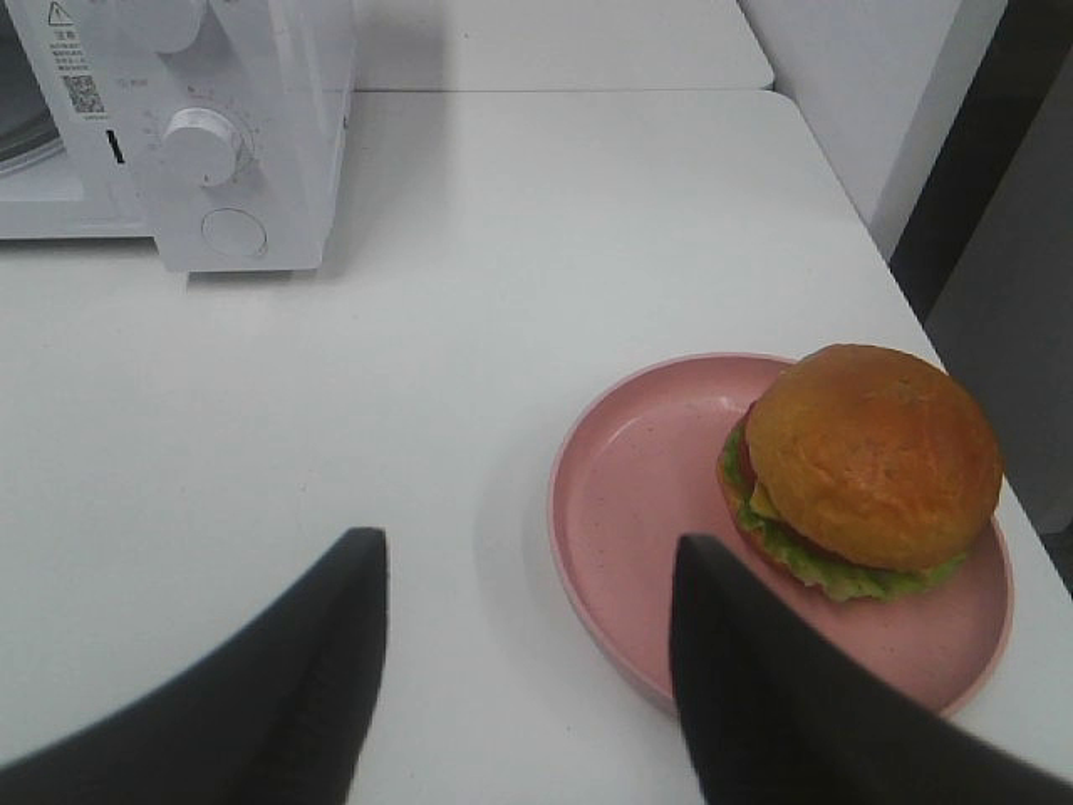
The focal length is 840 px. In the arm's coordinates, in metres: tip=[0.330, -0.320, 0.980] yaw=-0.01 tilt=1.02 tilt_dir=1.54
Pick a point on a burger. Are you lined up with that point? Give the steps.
Burger: at (872, 451)
Where the gripper would land if lowered vertically: below the picture
Gap right in the picture ≈ 0.145 m
Gap up in the picture ≈ 0.129 m
Picture right, in the arm's axes = (cos(yaw), sin(yaw)) = (cos(-0.01), sin(-0.01)) = (1.000, -0.010)
Picture up, in the arm's axes = (-sin(yaw), cos(yaw)) = (0.010, 1.000)
Move = gap right * picture right + gap up * picture up = 0.145 * (1.000, -0.010) + 0.129 * (0.010, 1.000) = (0.146, 0.128) m
Target = tip + move = (0.330, -0.320) + (0.146, 0.128) = (0.476, -0.192) m
Distance to move = sqrt(0.146^2 + 0.128^2) = 0.194 m
Lined up (within 0.02 m)? 0.194 >= 0.02, so no
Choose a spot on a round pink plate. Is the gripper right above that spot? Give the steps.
Round pink plate: at (624, 503)
Where the gripper would land if lowered vertically: below the picture
Gap right in the picture ≈ 0.059 m
Gap up in the picture ≈ 0.151 m
Picture right, in the arm's axes = (cos(yaw), sin(yaw)) = (cos(-0.01), sin(-0.01)) = (1.000, -0.010)
Picture up, in the arm's axes = (-sin(yaw), cos(yaw)) = (0.010, 1.000)
Move = gap right * picture right + gap up * picture up = 0.059 * (1.000, -0.010) + 0.151 * (0.010, 1.000) = (0.061, 0.150) m
Target = tip + move = (0.330, -0.320) + (0.061, 0.150) = (0.391, -0.170) m
Distance to move = sqrt(0.061^2 + 0.150^2) = 0.162 m
Lined up (within 0.02 m)? 0.162 >= 0.02, so no
